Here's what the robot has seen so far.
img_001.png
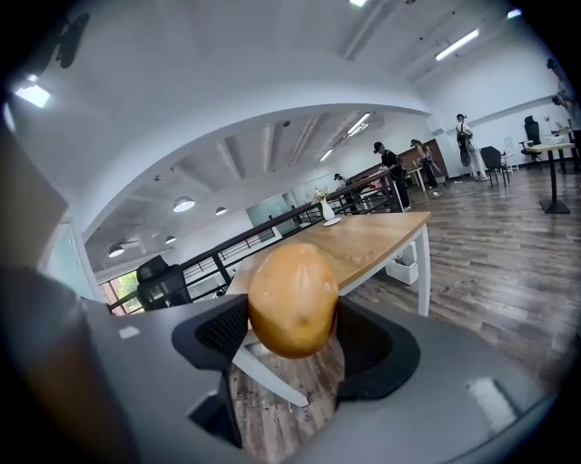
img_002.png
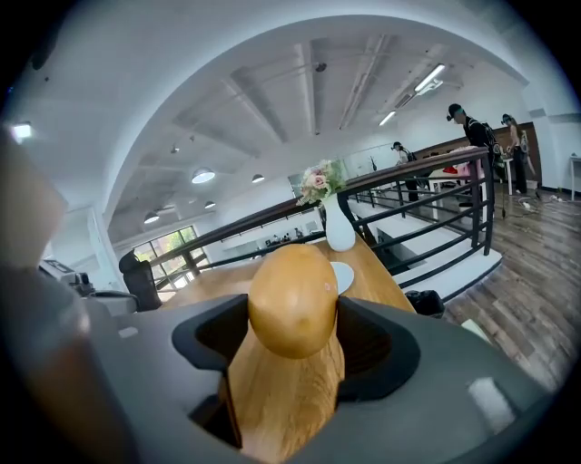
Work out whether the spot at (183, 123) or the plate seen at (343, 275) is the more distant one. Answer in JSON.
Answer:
{"estimate": "spot at (183, 123)"}
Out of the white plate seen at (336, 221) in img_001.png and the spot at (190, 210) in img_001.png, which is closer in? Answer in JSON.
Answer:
{"estimate": "white plate seen at (336, 221) in img_001.png"}
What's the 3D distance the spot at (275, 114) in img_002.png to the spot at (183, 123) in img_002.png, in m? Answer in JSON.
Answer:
{"estimate_m": 2.62}
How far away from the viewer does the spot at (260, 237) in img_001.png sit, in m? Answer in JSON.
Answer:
{"estimate_m": 7.02}
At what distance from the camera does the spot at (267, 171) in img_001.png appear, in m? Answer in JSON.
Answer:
{"estimate_m": 6.85}
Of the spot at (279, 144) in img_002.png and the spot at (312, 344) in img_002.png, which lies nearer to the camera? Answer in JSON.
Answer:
{"estimate": "spot at (312, 344) in img_002.png"}
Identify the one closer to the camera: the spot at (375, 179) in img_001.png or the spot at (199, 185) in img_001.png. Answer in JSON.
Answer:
{"estimate": "spot at (375, 179) in img_001.png"}
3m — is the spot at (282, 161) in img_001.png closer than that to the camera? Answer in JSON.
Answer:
{"estimate": false}
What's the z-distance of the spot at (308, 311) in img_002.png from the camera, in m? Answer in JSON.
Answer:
{"estimate_m": 0.07}
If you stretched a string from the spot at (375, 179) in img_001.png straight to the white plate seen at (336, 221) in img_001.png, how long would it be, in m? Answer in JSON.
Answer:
{"estimate_m": 1.21}
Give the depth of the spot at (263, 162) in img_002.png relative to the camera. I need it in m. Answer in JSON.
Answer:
{"estimate_m": 5.94}
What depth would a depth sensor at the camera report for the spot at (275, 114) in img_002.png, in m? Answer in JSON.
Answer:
{"estimate_m": 3.45}
